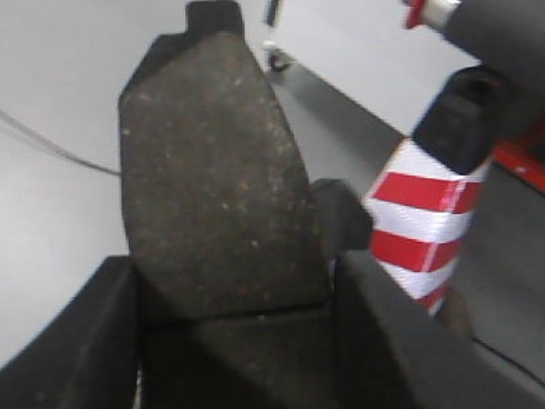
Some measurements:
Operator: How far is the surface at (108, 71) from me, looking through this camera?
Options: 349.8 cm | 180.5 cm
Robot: 180.5 cm
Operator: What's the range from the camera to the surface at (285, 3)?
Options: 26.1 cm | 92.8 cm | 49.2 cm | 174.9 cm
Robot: 174.9 cm
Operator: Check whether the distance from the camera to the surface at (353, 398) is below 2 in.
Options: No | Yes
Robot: No
